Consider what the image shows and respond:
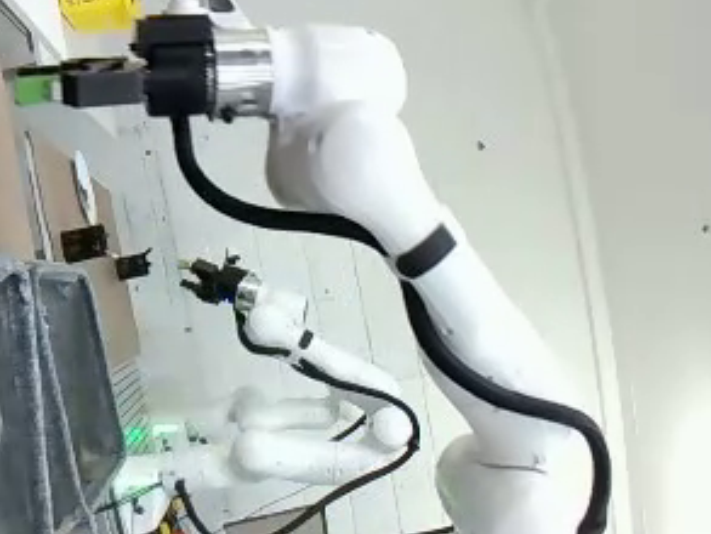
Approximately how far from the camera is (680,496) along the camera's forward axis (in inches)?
123.18

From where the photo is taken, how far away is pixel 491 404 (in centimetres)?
70.9

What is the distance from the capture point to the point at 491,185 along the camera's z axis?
3546mm

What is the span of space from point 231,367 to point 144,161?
0.865 meters

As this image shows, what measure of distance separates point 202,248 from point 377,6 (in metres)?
1.192

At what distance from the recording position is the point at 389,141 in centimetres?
73.1

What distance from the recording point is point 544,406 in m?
0.709

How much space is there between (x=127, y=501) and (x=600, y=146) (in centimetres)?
223.9

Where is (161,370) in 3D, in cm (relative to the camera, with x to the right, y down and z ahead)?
(-70.5, 37.2, 314.3)

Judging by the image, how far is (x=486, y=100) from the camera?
11.567 ft

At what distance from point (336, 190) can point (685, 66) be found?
2.192 metres

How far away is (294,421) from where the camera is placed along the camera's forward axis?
2080 millimetres

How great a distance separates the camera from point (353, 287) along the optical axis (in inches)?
137.56

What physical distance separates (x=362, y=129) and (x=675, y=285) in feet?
8.120

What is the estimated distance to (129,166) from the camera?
3.302 m

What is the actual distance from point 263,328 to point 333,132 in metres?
1.311

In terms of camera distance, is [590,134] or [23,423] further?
[590,134]

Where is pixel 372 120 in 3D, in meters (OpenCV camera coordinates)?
(0.016, -0.123, 0.735)

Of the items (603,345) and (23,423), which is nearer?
(23,423)

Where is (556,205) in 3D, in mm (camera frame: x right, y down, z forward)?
(832, -266, 3585)
